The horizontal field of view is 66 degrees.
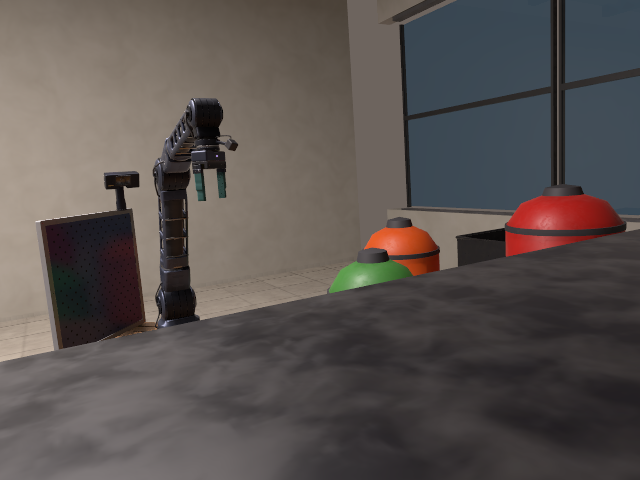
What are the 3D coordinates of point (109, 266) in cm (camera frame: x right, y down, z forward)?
(-96.4, 12.1, 224.2)

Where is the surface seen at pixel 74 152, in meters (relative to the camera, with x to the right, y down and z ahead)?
(-3.078, -1.097, 6.133)

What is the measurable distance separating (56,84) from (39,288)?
8.257 ft

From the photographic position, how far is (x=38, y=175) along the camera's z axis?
5964 mm

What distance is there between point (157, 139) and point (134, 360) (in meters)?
6.806

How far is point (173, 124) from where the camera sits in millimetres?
6694

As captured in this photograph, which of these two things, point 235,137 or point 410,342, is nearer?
point 410,342

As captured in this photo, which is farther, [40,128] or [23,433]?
[40,128]

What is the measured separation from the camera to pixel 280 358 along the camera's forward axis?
27.6cm

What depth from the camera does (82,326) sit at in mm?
2072

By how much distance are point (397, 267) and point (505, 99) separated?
383.2 centimetres

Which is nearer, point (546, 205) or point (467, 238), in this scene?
point (546, 205)

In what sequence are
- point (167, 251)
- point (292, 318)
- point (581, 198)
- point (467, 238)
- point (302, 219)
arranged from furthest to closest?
point (302, 219) > point (467, 238) > point (581, 198) > point (167, 251) > point (292, 318)

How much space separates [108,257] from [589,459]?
2.326 m

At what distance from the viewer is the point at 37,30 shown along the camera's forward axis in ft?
19.126

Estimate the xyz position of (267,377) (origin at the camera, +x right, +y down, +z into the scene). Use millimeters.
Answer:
(-27, 71, 251)

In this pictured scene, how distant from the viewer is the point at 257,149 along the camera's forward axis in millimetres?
7322

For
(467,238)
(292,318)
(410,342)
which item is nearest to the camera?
(410,342)

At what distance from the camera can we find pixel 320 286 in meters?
6.624

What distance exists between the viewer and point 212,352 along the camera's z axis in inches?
11.54

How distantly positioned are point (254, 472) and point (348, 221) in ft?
26.519

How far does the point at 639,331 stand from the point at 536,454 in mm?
155

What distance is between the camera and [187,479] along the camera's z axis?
0.558 feet
